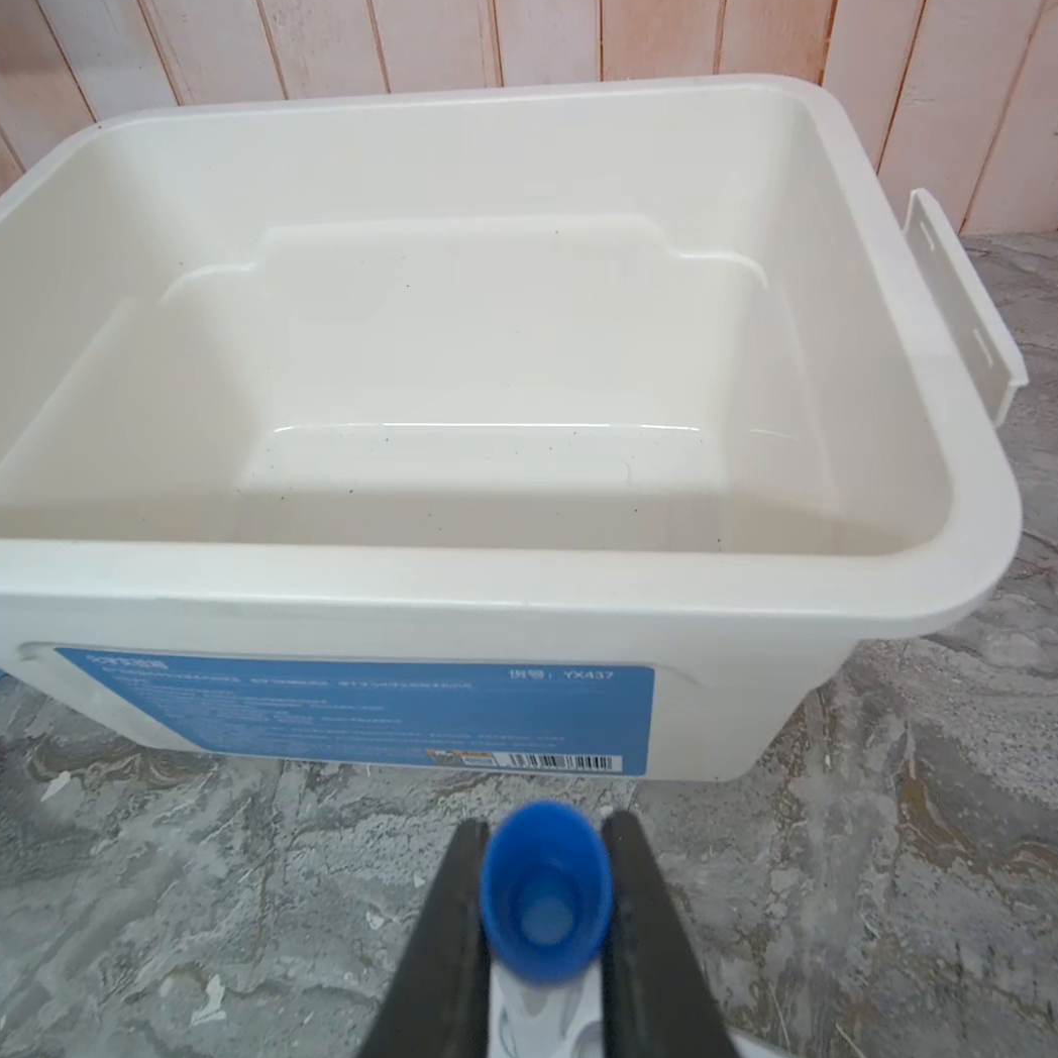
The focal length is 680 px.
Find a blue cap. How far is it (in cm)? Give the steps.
Position in the image: (544, 867)
Endpoints: (482, 893), (612, 893)
Size in pixels = 612 - 482 = 130 px
Physical size ≈ 1.5 cm
Distance = focal length * physical size / size in pixels = 680 * 1.5 / 130 = 7.8 cm
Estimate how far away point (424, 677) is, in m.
0.190
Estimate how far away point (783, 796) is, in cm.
26.8
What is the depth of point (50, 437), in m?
0.270
